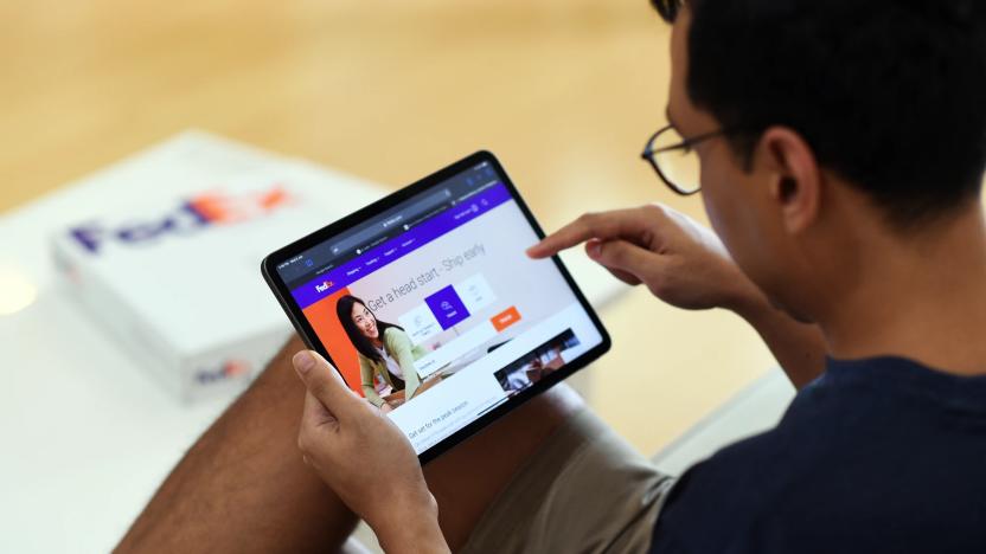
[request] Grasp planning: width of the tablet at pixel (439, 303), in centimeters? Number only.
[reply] 24.3
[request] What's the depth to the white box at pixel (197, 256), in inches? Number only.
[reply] 67.1
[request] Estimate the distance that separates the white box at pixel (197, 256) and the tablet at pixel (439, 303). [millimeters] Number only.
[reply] 477
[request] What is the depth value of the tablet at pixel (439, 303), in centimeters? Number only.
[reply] 129.0
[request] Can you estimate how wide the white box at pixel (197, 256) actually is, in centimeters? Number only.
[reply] 23.3
